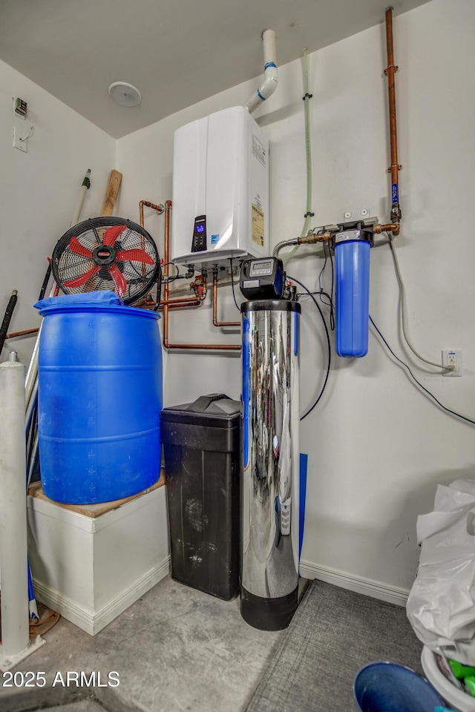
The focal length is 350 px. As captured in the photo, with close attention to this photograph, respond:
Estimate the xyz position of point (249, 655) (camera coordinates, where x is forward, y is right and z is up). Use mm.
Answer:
(1178, 42, -1019)

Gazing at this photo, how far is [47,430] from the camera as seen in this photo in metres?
1.37

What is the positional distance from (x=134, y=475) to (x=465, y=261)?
1.57 m

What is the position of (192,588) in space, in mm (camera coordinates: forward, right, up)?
(1533, -199, -1031)

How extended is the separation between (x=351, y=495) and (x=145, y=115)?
7.93 feet

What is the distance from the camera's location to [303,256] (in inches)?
65.1

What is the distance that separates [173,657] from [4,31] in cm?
267

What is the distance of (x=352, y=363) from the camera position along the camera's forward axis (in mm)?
1537

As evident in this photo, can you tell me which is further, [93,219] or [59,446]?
[93,219]

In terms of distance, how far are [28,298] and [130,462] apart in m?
1.13

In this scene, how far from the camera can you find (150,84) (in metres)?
1.88

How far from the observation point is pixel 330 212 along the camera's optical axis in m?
1.59

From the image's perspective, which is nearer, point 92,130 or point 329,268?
point 329,268

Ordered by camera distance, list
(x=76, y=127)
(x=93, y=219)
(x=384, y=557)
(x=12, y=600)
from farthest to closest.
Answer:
(x=76, y=127) > (x=93, y=219) > (x=384, y=557) > (x=12, y=600)

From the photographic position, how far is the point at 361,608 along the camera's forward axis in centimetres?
137

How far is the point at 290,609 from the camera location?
1306 mm

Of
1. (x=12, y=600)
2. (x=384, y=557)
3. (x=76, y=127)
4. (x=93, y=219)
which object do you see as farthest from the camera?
(x=76, y=127)

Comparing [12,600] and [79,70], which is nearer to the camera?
[12,600]

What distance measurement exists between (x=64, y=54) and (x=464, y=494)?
2.56m

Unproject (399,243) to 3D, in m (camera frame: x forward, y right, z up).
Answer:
(1.44, 0.68, 0.47)

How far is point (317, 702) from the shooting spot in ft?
3.26

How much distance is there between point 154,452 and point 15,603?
2.19 feet

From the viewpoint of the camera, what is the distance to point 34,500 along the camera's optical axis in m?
1.44
